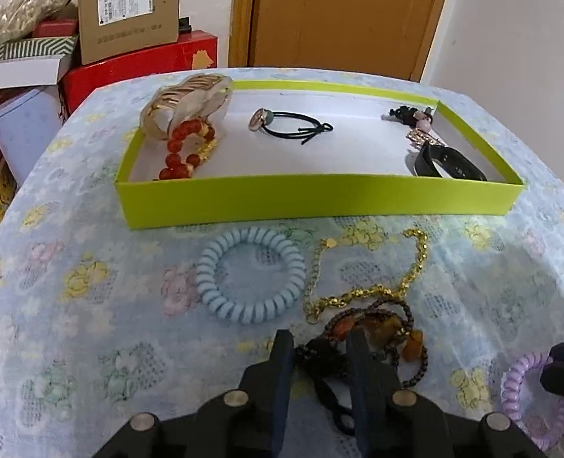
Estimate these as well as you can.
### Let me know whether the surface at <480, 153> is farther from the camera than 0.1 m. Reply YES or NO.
YES

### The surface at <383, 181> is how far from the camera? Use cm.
16.9 cm

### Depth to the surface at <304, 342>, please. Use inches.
5.1 in

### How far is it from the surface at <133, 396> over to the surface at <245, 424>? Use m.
0.067 m

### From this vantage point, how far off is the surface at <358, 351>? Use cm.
9.7 cm

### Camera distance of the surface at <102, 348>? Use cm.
11.8 cm

